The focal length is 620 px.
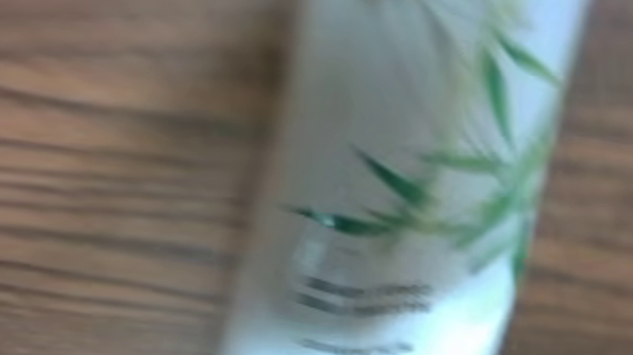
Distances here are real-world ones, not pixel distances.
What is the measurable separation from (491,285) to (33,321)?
0.111 metres

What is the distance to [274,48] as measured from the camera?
13.8 centimetres

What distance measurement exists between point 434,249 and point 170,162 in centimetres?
6.8

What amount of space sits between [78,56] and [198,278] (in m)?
0.057

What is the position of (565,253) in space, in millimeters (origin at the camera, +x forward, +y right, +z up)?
(140, 58, -18)

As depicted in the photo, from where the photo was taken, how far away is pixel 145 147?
0.143 m

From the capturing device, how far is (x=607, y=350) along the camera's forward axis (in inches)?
5.63

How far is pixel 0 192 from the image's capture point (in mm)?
147

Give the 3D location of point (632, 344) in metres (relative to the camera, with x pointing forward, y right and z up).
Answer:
(0.142, 0.076, -0.040)

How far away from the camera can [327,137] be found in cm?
9.9

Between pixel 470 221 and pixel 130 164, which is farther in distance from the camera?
pixel 130 164

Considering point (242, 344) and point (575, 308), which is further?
point (575, 308)

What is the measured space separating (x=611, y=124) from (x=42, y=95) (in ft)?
0.417

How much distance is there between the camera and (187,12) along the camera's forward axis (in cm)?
13.8

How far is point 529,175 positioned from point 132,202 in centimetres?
8.9

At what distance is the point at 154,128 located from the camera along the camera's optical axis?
14.2 cm

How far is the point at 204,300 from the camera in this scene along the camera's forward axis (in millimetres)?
148

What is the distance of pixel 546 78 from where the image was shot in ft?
0.323

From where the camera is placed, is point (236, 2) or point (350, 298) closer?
point (350, 298)

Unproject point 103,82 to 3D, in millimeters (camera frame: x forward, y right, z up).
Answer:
(141, -48, 21)

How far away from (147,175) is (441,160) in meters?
0.075
